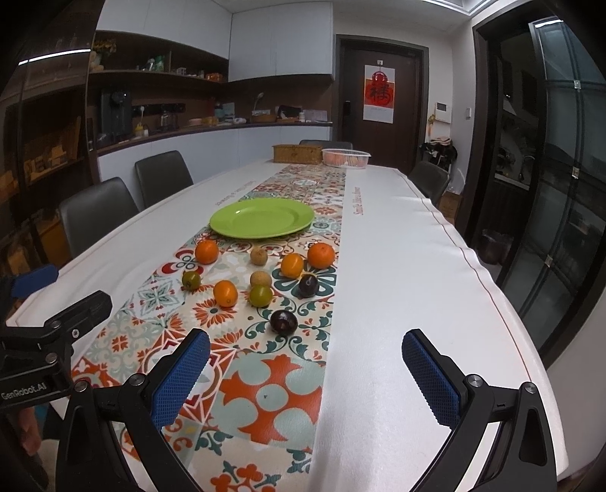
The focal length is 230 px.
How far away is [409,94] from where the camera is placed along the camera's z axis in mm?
1895

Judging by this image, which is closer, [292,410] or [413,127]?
[292,410]

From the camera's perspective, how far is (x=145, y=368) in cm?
18.5

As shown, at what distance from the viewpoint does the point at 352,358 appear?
0.22 m

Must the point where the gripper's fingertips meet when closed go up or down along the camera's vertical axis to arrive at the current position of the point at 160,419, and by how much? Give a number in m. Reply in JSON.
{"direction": "down", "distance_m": 0.018}

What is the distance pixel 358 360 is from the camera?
0.714 feet

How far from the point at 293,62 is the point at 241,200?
1.87 meters

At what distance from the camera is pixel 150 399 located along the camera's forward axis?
2.10 inches

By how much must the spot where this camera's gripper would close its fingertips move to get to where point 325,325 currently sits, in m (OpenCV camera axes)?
(0.020, 0.037, 0.130)

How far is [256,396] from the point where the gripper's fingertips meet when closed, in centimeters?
10.9

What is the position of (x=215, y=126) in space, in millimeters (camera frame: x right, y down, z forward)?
(-795, -1167, 1680)

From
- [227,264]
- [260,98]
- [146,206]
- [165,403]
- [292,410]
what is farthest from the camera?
[260,98]

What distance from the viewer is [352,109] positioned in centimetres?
212.3

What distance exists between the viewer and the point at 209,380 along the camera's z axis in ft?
0.62

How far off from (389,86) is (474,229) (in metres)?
1.73

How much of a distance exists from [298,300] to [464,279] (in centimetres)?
28.7

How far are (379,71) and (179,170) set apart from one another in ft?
7.40

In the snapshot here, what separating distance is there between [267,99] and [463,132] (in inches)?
78.16

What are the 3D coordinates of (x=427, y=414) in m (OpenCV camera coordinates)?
(0.111, 0.141, 0.158)

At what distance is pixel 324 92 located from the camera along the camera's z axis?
6.271 ft

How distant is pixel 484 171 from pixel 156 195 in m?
2.40

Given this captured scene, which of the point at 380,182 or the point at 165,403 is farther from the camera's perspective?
the point at 380,182

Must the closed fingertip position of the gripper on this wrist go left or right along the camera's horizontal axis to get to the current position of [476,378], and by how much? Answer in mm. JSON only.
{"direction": "right", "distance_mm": 61}

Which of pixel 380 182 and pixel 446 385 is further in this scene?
pixel 380 182

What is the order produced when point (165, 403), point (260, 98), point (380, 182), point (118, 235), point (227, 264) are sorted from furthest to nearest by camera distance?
point (260, 98)
point (380, 182)
point (118, 235)
point (227, 264)
point (165, 403)

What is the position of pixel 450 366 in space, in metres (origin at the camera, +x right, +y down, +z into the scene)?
(0.056, 0.041, 0.071)

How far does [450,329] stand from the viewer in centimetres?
24.5
